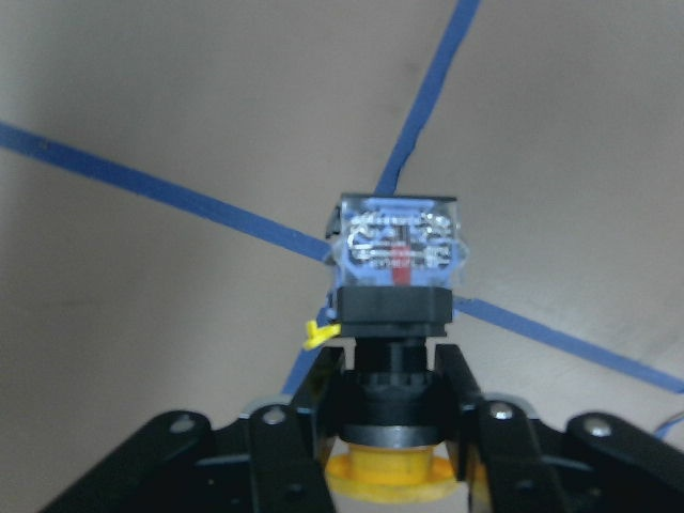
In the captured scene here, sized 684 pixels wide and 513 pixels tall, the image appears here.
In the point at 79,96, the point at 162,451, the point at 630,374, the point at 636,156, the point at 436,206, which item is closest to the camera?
the point at 162,451

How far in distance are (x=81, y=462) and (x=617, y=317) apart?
294mm

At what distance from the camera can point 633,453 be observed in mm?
96

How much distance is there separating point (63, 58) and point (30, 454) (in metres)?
0.182

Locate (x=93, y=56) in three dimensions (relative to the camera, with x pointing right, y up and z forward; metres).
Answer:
(-0.101, 0.079, 0.197)

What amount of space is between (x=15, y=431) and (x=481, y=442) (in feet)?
0.753

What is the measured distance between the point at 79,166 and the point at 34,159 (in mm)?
17

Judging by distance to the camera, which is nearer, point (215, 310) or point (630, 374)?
point (215, 310)

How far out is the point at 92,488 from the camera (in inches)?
3.54

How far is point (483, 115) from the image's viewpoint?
0.235m

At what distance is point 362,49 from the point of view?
216 millimetres

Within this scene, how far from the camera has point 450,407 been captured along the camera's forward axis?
131 millimetres

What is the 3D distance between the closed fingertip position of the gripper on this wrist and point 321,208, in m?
0.097

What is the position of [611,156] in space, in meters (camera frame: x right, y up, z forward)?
(0.133, 0.050, 0.254)

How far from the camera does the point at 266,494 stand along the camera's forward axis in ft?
0.265

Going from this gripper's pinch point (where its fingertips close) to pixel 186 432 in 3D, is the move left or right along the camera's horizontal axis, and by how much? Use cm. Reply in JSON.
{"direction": "left", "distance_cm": 4.6}

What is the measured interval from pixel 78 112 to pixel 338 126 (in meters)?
0.106

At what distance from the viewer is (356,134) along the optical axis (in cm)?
22.5

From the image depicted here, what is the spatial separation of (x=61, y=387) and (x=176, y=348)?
0.180 ft

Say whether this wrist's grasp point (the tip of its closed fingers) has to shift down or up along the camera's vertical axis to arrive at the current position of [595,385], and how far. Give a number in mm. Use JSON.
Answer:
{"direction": "down", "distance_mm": 39}

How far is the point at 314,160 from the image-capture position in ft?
0.737

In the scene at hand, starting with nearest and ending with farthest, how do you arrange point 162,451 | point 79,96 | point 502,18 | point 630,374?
1. point 162,451
2. point 79,96
3. point 502,18
4. point 630,374

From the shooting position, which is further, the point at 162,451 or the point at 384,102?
the point at 384,102

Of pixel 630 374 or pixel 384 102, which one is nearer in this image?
pixel 384 102

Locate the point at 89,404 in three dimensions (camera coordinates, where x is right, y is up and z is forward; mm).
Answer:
(-124, -71, 236)

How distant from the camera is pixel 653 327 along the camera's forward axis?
29.2 cm

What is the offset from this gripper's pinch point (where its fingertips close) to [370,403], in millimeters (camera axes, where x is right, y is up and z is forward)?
(-6, 1, -33)
